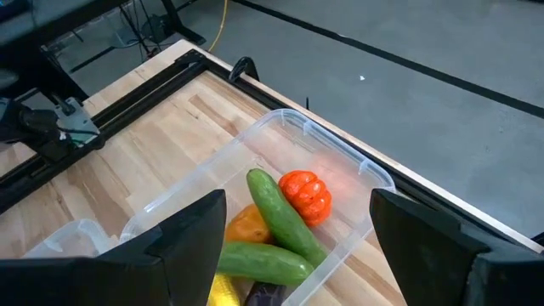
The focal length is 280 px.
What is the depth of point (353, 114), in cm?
168.7
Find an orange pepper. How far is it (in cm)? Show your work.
Pixel: (304, 190)
Edge pixels: (290, 171), (326, 217)
Size in pixels = sqrt((326 - 290)^2 + (217 - 171)^2) = 58 px
Physical size: about 8.0 cm
Depth = focal length * physical size / size in pixels = 280 * 8.0 / 58 = 38.6 cm
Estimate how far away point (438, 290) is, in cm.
6.9
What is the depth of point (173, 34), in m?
2.539
